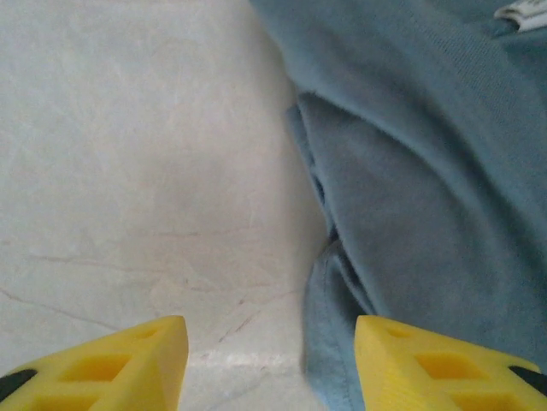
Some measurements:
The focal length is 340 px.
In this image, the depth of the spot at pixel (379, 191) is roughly 4.9 inches.
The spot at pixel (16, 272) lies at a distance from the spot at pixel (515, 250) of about 7.2 inches.
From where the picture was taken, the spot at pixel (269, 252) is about 5.7 inches away.
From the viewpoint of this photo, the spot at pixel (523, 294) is 4.8 inches away.
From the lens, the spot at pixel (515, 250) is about 4.8 inches away.
